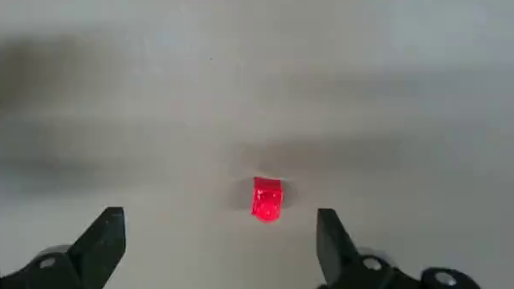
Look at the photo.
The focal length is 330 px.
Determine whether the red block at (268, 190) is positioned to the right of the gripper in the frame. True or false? True
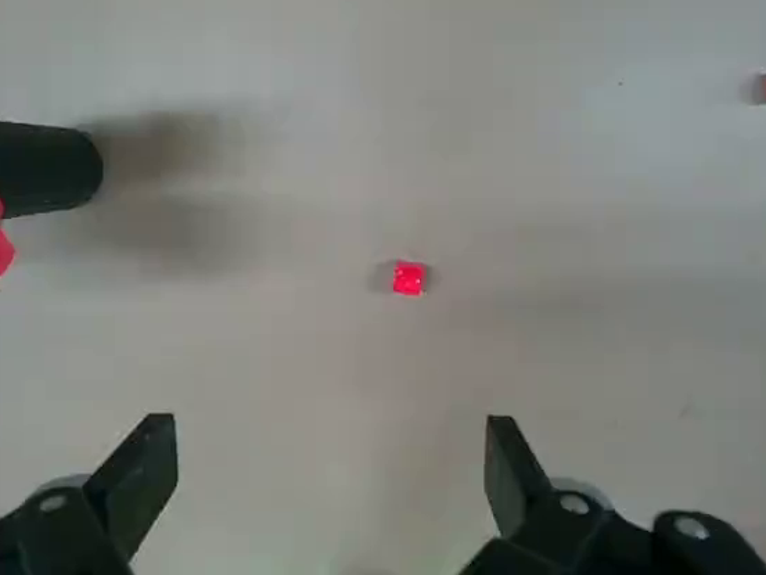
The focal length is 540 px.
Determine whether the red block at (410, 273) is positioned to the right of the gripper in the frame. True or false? True
